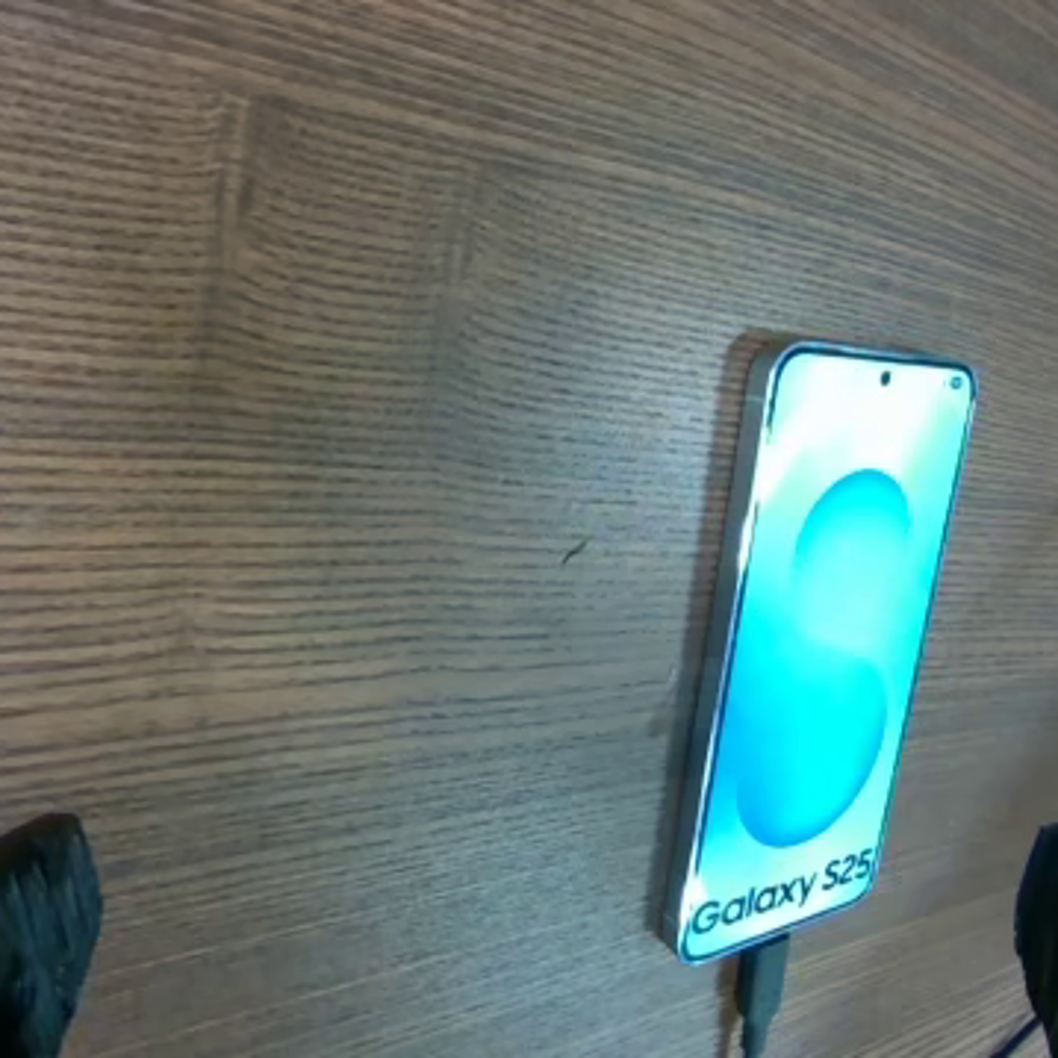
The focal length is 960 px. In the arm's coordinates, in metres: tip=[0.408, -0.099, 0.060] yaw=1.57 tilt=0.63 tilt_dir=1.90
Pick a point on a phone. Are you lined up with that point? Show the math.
Phone: at (856, 414)
Where the gripper would land, going straight down: (305, 636)
Offset right in the image ≈ 0.120 m
Offset up in the image ≈ 0.028 m
Image right, in the arm's axes = (cos(yaw), sin(yaw)) = (cos(1.57), sin(1.57)) = (0.001, 1.000)
Image up, in the arm's axes = (-sin(yaw), cos(yaw)) = (-1.000, 0.001)
Move = offset right × image right + offset up × image up = 0.120 × (0.001, 1.000) + 0.028 × (-1.000, 0.001) = (-0.028, 0.120) m
Target = tip + move = (0.408, -0.099) + (-0.028, 0.120) = (0.380, 0.021) m
Length of the move = √((-0.028)² + 0.120²) = 0.123 m
Lined up (within 0.02 m)? 0.123 ≥ 0.02, so no
